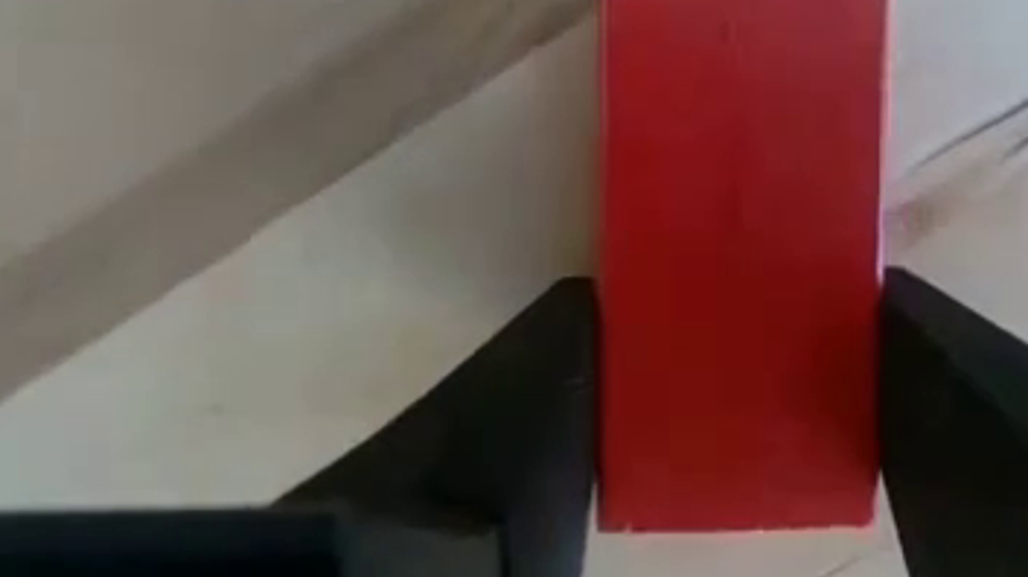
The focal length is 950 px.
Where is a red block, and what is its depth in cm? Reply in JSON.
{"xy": [744, 30], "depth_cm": 9.1}
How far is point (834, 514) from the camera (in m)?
0.095
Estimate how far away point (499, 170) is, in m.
0.100
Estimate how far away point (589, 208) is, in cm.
10.1
